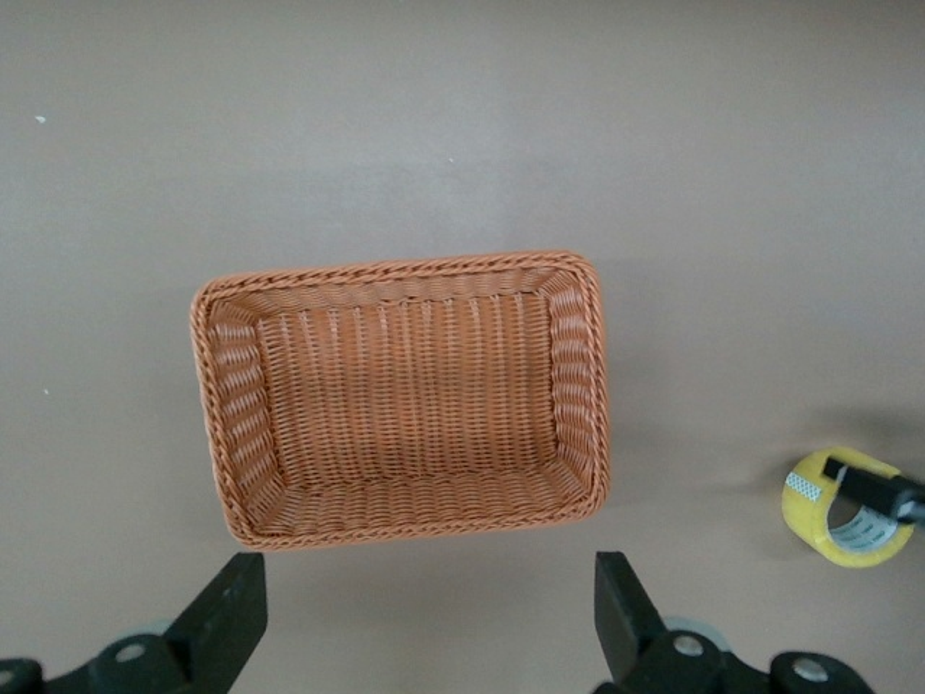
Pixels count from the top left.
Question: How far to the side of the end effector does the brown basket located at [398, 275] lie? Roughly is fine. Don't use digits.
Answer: Forty-seven millimetres to the left.

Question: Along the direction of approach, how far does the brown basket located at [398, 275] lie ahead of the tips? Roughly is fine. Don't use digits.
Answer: Three hundred nine millimetres.

